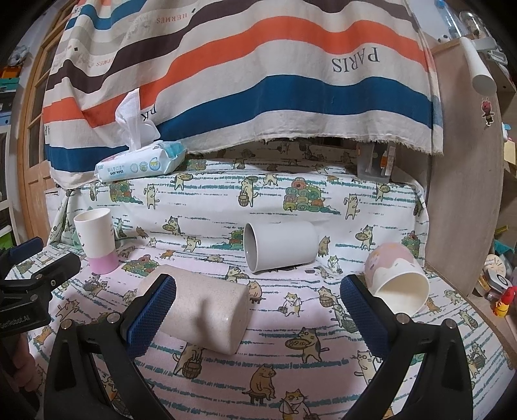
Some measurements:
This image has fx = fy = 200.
Prompt: Which of these is closer to the viewer: the pink-and-cream cup at pixel (x=394, y=276) or the white cup at pixel (x=282, y=244)?
Response: The pink-and-cream cup

Prompt: check: width of the white cup at pixel (x=282, y=244) < 13 cm? (Y/N)
Response: Y

Prompt: How much length does the white cup at pixel (x=282, y=244) have? I need it in centimetres. No need to be exact.
Response: 13 cm

